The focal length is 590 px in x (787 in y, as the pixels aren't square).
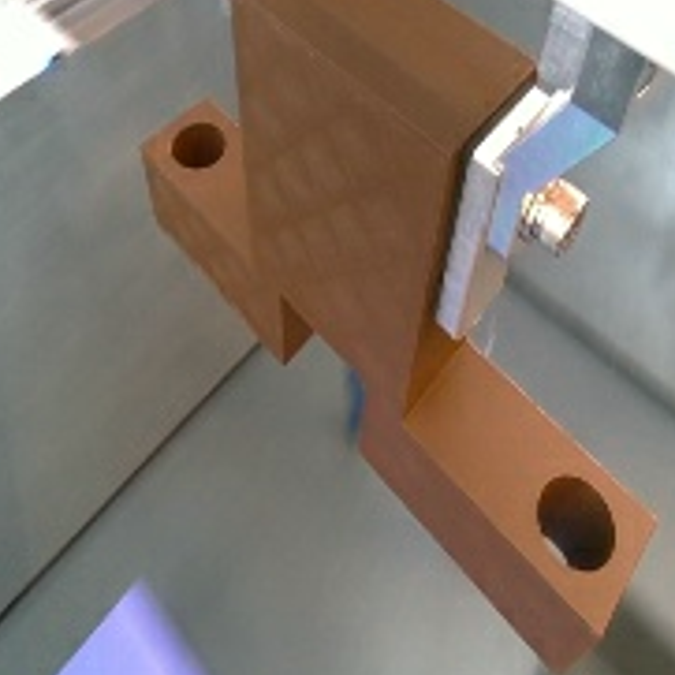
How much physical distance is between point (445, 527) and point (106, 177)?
32.5 cm

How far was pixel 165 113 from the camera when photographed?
1.398 feet

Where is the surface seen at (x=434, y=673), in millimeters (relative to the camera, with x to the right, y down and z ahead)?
(60, 157, 370)

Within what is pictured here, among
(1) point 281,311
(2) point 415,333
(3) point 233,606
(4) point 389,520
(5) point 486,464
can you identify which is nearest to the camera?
(2) point 415,333

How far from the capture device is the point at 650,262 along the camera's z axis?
1.513 ft

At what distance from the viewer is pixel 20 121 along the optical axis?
37.1 centimetres

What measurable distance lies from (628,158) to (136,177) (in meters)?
0.382

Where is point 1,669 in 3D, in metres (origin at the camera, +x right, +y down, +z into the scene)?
(-0.212, 0.157, 0.365)

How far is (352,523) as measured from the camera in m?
0.414

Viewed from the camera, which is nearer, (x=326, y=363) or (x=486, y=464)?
(x=486, y=464)

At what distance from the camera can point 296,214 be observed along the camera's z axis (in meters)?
0.157

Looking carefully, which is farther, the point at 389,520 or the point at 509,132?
the point at 389,520

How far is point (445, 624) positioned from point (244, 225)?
0.884 ft

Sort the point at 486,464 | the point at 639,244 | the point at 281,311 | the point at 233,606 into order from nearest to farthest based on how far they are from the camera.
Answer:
the point at 486,464
the point at 281,311
the point at 233,606
the point at 639,244

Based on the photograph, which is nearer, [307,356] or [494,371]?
[494,371]

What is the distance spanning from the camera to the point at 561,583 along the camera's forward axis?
0.490ft

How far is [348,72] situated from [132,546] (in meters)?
0.352

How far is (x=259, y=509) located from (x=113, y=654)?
0.411 feet

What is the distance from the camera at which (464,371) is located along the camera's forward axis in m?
0.177

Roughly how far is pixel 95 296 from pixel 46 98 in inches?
4.08

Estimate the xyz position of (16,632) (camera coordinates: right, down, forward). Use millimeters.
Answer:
(-208, 143, 375)

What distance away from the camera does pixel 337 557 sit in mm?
403

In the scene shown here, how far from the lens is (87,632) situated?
1.233ft
